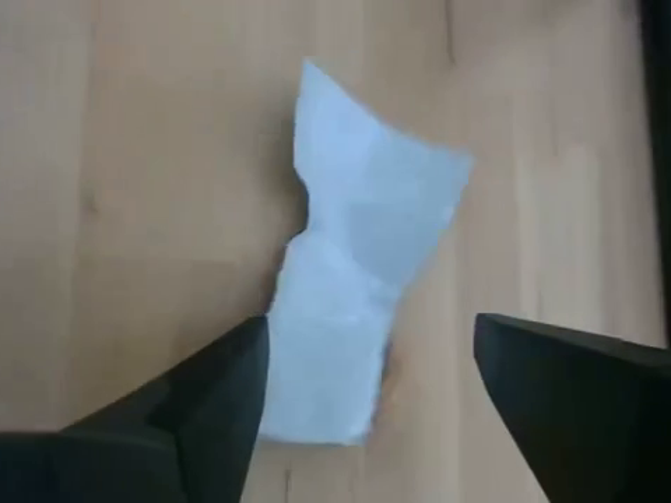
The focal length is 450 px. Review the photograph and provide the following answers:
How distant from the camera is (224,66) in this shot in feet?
0.451

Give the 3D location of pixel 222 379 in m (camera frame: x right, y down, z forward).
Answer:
(-0.019, 0.022, 0.076)

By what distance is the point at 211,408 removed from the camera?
72 millimetres

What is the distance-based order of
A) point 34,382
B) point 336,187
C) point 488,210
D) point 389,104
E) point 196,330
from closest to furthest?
point 34,382 → point 196,330 → point 336,187 → point 389,104 → point 488,210

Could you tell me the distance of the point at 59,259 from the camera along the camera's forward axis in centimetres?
10.8

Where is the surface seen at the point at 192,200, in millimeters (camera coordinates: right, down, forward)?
(-41, -14, 128)

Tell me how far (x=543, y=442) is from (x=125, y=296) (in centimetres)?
10.0

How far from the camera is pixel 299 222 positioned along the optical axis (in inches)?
5.76

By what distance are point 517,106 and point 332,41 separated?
0.108 m

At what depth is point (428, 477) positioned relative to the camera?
0.165m

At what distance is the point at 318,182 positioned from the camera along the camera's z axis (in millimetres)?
144

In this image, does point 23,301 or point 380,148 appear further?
point 380,148

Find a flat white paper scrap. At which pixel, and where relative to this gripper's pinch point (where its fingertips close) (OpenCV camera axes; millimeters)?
(354,315), offset (-2, 2, 39)

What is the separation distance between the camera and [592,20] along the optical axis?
0.273 meters

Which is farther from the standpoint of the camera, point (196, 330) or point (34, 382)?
point (196, 330)

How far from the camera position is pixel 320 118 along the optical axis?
0.144 metres

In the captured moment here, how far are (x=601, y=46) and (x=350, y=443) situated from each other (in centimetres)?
27.8
